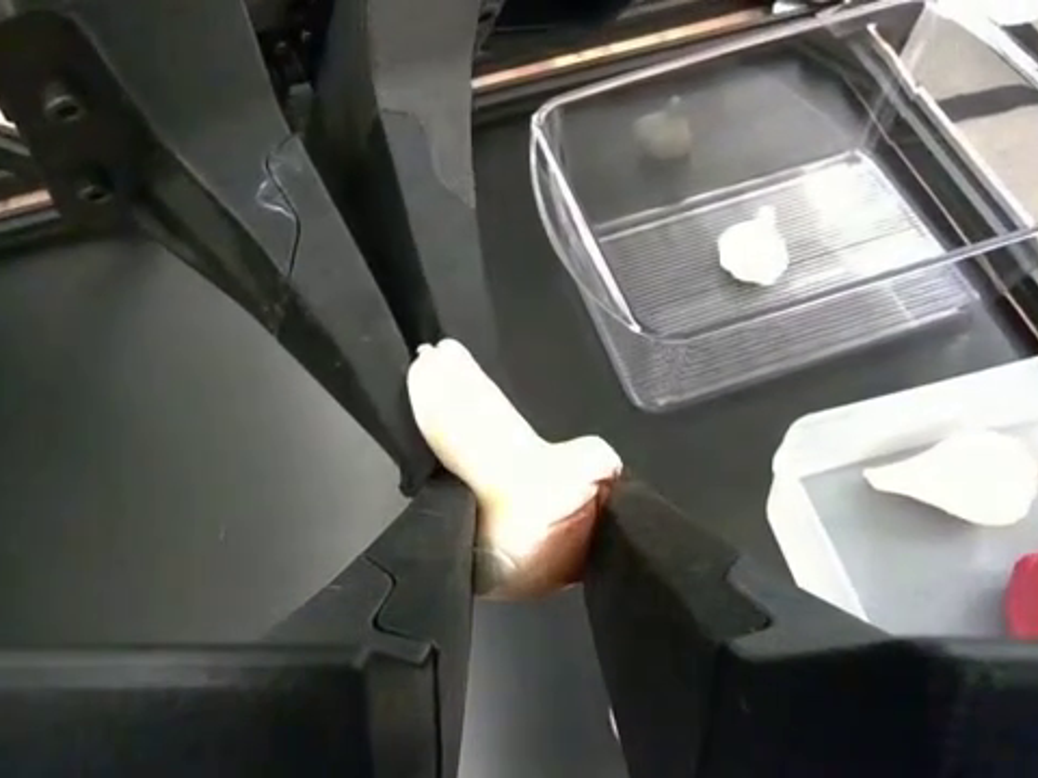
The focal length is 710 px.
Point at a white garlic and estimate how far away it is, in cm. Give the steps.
Pixel: (753, 256)
Endpoints: (720, 262), (783, 240)
Span in the image = √((783 - 720)² + (262 - 240)²) = 67 px
True span ≈ 4.1 cm
Distance = focal length · true span / span in the image = 710 · 4.1 / 67 = 43.4 cm
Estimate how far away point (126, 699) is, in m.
0.04
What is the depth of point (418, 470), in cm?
10.4
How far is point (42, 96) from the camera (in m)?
0.09
